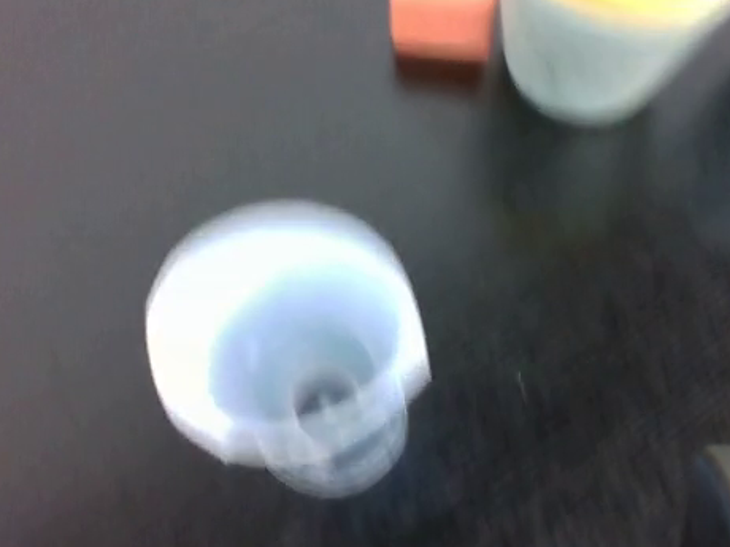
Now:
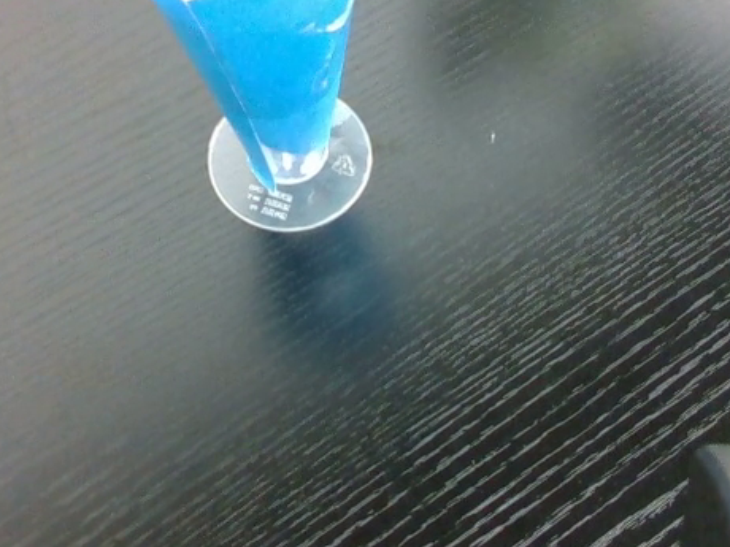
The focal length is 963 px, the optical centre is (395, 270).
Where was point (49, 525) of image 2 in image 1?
out of view
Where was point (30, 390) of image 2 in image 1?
out of view
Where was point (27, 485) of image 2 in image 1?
out of view
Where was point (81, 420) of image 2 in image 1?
out of view
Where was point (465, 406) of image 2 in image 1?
out of view
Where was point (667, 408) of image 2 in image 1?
out of view
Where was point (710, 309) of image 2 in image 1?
out of view
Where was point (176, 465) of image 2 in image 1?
out of view
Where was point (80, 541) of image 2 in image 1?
out of view
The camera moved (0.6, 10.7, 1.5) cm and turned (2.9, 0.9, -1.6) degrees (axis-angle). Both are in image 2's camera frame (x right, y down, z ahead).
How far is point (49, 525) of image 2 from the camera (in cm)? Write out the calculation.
Same point in image 1: out of view, so can't triangulate
Depth by eye ≈ 26.6 cm
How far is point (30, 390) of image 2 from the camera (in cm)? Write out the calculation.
Same point in image 1: out of view, so can't triangulate
Depth by eye ≈ 28.2 cm
